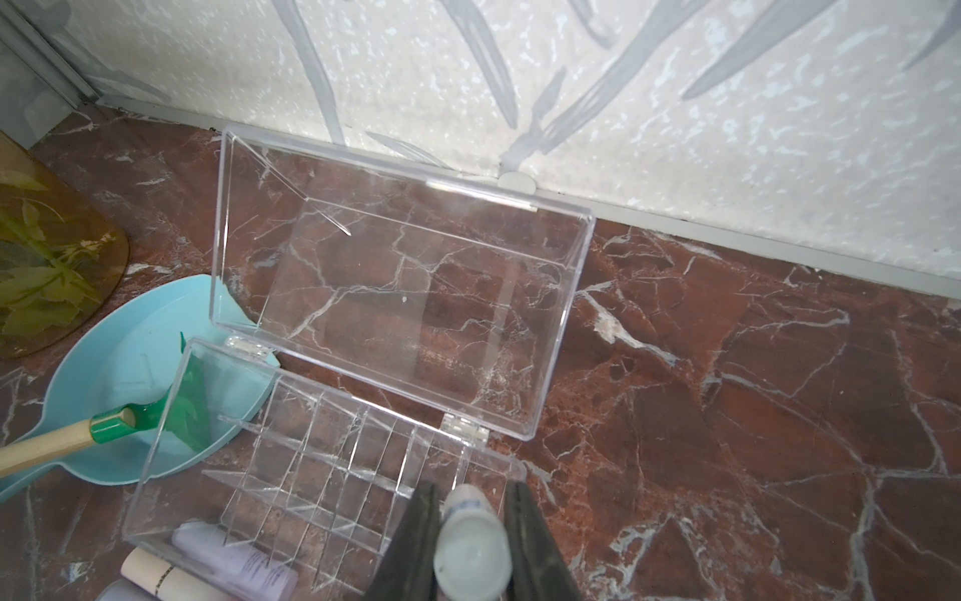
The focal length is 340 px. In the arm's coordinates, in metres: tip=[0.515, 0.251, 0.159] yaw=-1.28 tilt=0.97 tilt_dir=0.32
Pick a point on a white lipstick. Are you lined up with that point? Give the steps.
White lipstick: at (471, 552)
Going straight down, the gripper lands at: (470, 495)
Error right in the image ≈ 0.001 m
Error up in the image ≈ -0.012 m
Image right, in the arm's axes = (cos(yaw), sin(yaw)) = (cos(-1.28), sin(-1.28)) = (0.287, -0.958)
Image up, in the arm's axes = (-sin(yaw), cos(yaw)) = (0.958, 0.287)
Move = error right × image right + error up × image up = 0.001 × (0.287, -0.958) + (-0.012) × (0.958, 0.287) = (-0.011, -0.004) m
Goal = tip + move = (0.515, 0.251) + (-0.011, -0.004) = (0.504, 0.247) m
Length of the move = √((-0.011)² + (-0.004)²) = 0.012 m
Lined up (within 0.02 m)? 0.012 < 0.02, so yes
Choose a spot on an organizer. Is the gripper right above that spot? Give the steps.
Organizer: at (166, 416)
Going straight down, the gripper lands at: (470, 495)
Error right in the image ≈ -0.219 m
Error up in the image ≈ 0.047 m
Image right, in the arm's axes = (cos(yaw), sin(yaw)) = (cos(-1.28), sin(-1.28)) = (0.287, -0.958)
Image up, in the arm's axes = (-sin(yaw), cos(yaw)) = (0.958, 0.287)
Move = error right × image right + error up × image up = -0.219 × (0.287, -0.958) + 0.047 × (0.958, 0.287) = (-0.018, 0.223) m
Goal = tip + move = (0.515, 0.251) + (-0.018, 0.223) = (0.497, 0.474) m
Length of the move = √((-0.018)² + 0.223²) = 0.224 m
Lined up (within 0.02 m)? 0.224 ≥ 0.02, so no
